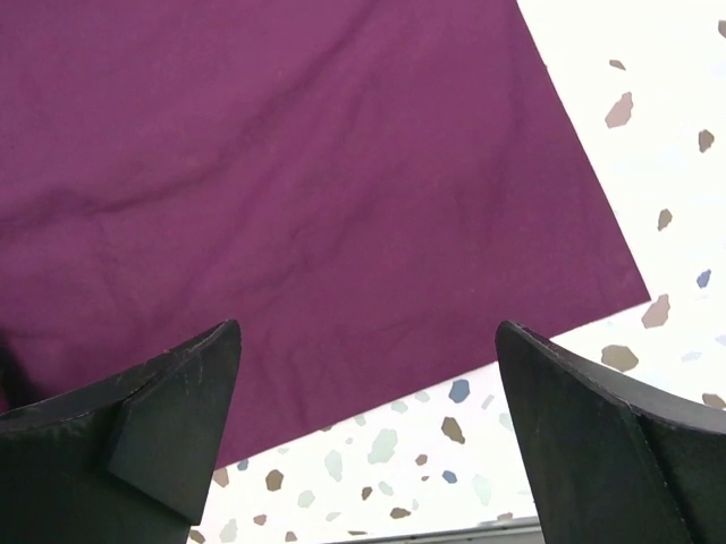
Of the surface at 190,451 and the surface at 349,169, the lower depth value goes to the surface at 190,451.
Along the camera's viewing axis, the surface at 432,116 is 27.2 cm out.
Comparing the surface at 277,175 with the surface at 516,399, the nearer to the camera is the surface at 516,399.
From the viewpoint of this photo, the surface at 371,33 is 27.4 cm away.
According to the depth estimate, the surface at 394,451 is 28.7 cm from the camera.
